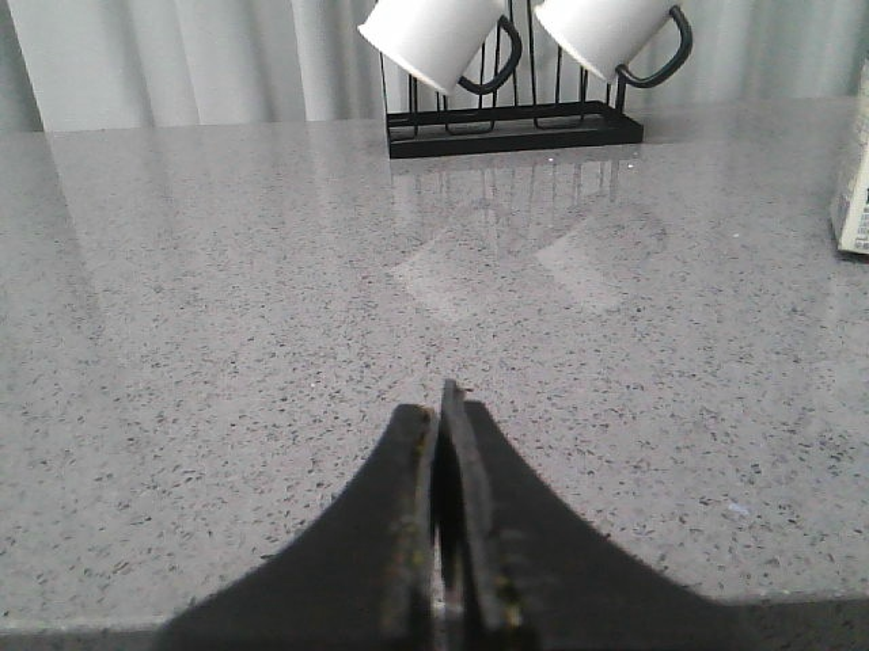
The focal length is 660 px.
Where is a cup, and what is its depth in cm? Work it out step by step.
Location: (602, 33)
Edges: (558, 44), (691, 44)
Size in pixels = 691 - 558 = 133 px
True size ≈ 10.3 cm
Distance from the camera = focal length · true size / size in pixels = 660 · 10.3 / 133 = 51.1 cm
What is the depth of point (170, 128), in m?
0.73
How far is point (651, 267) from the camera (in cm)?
35.6
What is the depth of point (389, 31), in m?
0.51
